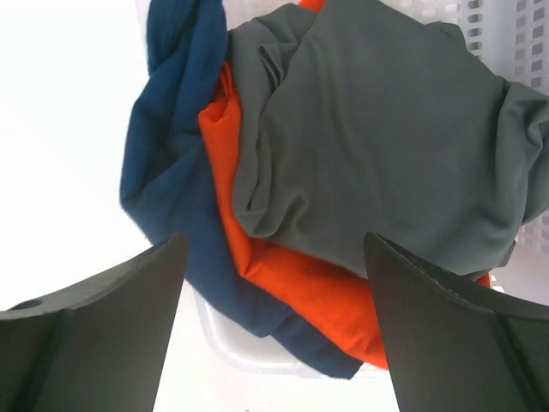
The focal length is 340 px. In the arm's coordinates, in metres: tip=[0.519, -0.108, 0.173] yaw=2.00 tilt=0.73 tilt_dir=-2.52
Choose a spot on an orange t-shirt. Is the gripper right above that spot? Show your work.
Orange t-shirt: at (332, 298)
Going straight down, the gripper lands at: (287, 226)
Error right in the image ≈ 0.027 m
Error up in the image ≈ -0.043 m
Image right, in the arm's axes = (cos(yaw), sin(yaw)) = (cos(2.00), sin(2.00)) = (-0.416, 0.909)
Image up, in the arm's axes = (-sin(yaw), cos(yaw)) = (-0.909, -0.416)
Move = error right × image right + error up × image up = 0.027 × (-0.416, 0.909) + (-0.043) × (-0.909, -0.416) = (0.028, 0.042) m
Goal = tip + move = (0.519, -0.108) + (0.028, 0.042) = (0.547, -0.066) m
Distance to move = √(0.028² + 0.042²) = 0.050 m
Lined up (within 0.02 m)? 0.050 ≥ 0.02, so no
